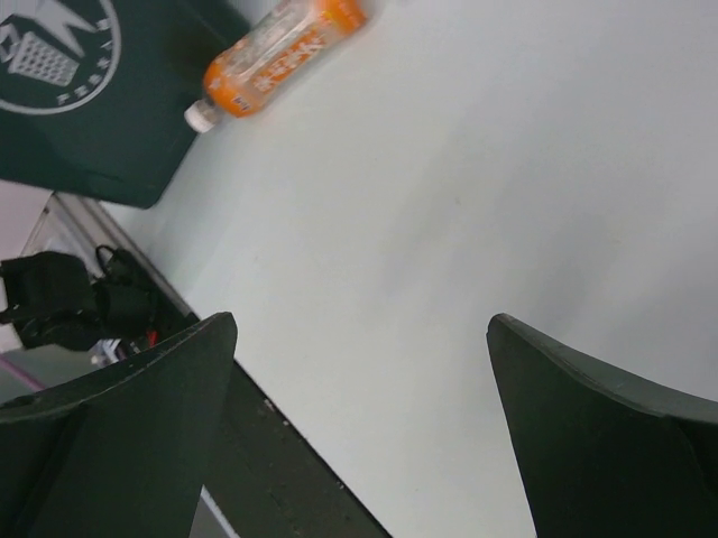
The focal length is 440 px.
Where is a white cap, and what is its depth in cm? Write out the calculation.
Pixel: (200, 117)
Edge pixels: (192, 105), (210, 128)
Span in pixels = √((210 − 192)² + (128 − 105)²) = 29 px
Actual span ≈ 3.0 cm
Distance = focal length × actual span / span in pixels = 440 × 3.0 / 29 = 45.5 cm
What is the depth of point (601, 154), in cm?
31.8
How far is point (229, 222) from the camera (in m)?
0.486
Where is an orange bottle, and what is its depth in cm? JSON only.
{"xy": [300, 28], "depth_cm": 40.6}
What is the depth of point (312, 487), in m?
0.391
